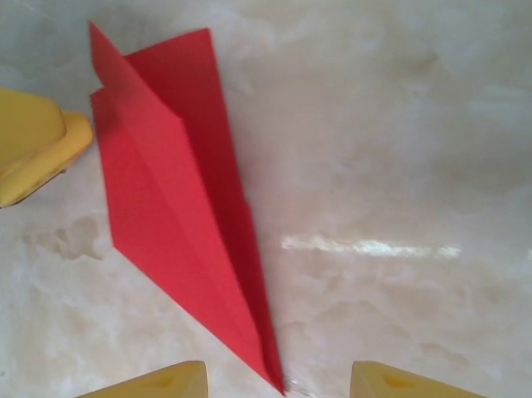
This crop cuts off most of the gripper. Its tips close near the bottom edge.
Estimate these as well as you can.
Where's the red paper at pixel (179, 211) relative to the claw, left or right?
Left
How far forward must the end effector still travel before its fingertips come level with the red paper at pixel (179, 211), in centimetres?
Roughly 12.1 centimetres
